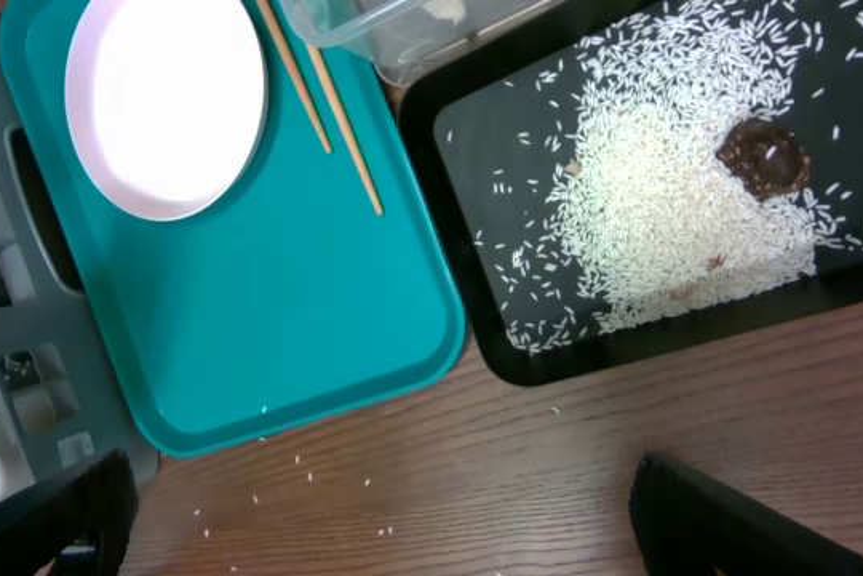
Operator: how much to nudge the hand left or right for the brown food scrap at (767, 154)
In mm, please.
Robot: Relative to the jaws, the side-to-side position of the brown food scrap at (767, 154) is 199 mm right.
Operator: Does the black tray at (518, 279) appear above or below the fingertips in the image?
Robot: The black tray at (518, 279) appears above the fingertips in the image.
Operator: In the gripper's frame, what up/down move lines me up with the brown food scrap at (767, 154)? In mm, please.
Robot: The gripper's vertical error to the brown food scrap at (767, 154), expressed in its own frame, is 23 mm up.
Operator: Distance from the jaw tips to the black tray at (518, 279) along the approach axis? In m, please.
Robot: Projected onto the approach axis, the distance from the fingertips to the black tray at (518, 279) comes to 0.225 m.
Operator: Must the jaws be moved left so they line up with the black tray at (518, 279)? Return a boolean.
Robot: False
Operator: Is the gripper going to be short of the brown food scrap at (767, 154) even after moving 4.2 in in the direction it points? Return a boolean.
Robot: True
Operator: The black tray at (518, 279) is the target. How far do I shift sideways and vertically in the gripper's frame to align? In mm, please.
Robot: The in-plane displacement from the gripper axis to the black tray at (518, 279) amounts to 84 mm right and 59 mm down.
